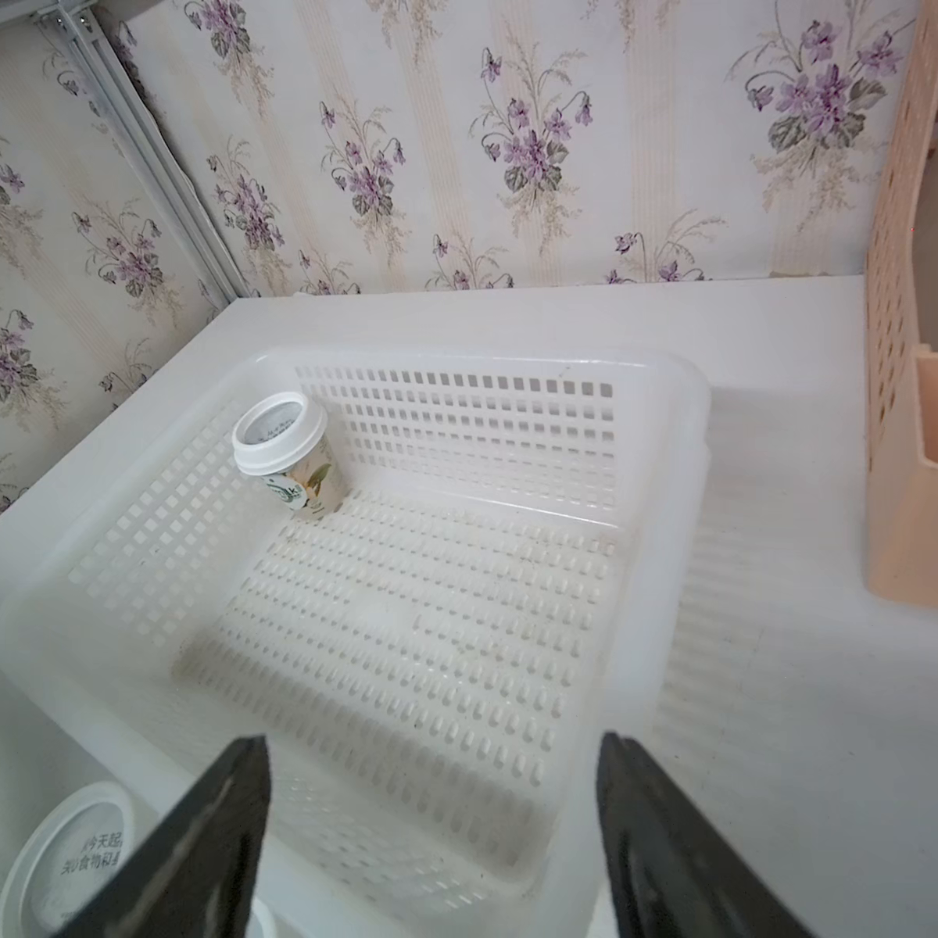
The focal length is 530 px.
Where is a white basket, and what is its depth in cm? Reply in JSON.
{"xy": [431, 636], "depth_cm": 32.5}
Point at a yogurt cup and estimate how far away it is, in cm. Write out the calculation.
Position in the image: (280, 444)
Endpoints: (246, 412), (347, 489)
Size in the image = sqrt((347 - 246)^2 + (489 - 412)^2) = 127 px
Actual size ≈ 9.8 cm
Distance = focal length * actual size / size in the image = 530 * 9.8 / 127 = 40.9 cm
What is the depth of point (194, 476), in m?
0.391
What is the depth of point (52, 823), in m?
0.236
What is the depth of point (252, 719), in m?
0.325
